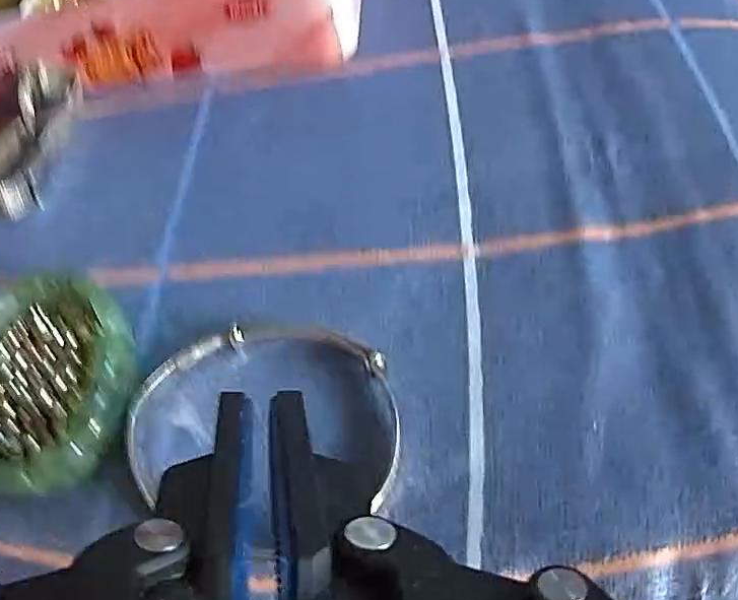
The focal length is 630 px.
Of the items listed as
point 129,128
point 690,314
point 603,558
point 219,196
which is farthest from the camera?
point 129,128

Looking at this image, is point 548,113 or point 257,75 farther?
point 257,75

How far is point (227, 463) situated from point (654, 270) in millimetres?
122

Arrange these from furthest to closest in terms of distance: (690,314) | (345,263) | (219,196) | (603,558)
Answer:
(219,196)
(345,263)
(690,314)
(603,558)

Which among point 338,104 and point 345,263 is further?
point 338,104

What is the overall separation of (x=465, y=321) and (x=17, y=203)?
0.539 ft

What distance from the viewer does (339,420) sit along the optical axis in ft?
0.499

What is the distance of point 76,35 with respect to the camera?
21.4 cm

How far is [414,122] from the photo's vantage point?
0.668ft

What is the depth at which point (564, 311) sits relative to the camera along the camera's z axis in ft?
0.515

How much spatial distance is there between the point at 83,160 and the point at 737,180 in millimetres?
231

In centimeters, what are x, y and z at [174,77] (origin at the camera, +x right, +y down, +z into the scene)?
(-7.8, -9.1, 23.5)

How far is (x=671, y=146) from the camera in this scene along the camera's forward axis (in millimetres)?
177

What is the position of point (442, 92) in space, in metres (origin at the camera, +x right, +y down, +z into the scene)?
(0.027, -0.071, 0.208)

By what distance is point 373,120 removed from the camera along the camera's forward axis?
0.680 ft

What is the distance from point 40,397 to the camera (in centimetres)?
14.9

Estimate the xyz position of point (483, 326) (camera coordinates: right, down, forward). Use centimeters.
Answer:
(3.0, 0.7, 16.0)

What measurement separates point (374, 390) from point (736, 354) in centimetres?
9.4

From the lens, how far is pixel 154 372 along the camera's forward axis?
0.533 ft

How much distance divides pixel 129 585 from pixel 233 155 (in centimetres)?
16.3

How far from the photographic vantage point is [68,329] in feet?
0.522

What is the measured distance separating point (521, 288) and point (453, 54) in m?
0.103

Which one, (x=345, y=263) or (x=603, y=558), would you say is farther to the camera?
(x=345, y=263)
